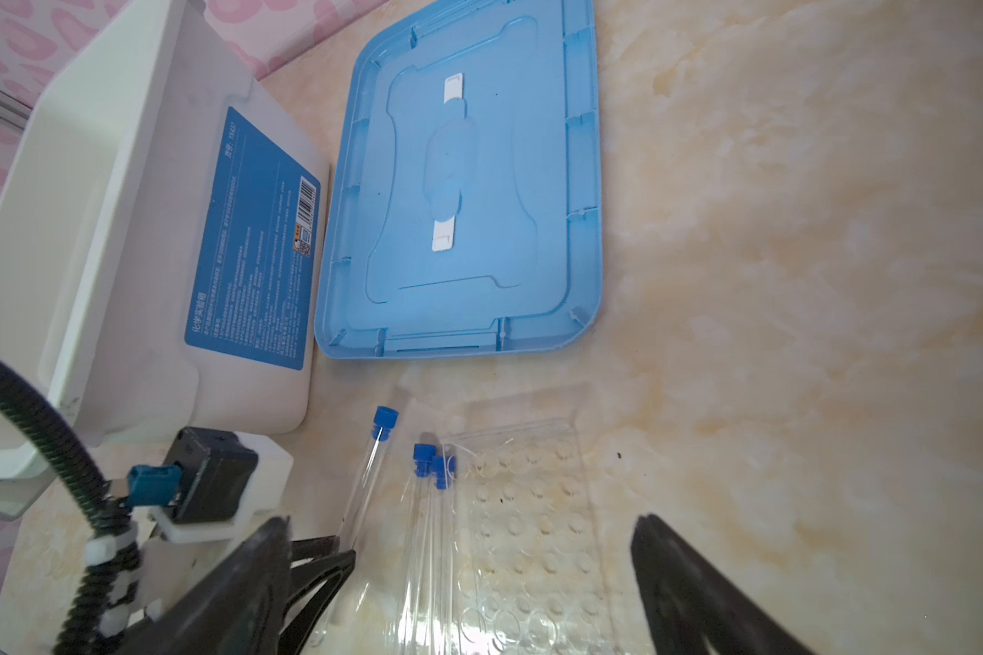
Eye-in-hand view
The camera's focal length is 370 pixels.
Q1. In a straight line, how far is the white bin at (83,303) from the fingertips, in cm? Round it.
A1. 21 centimetres

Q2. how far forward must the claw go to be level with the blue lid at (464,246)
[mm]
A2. 227 millimetres

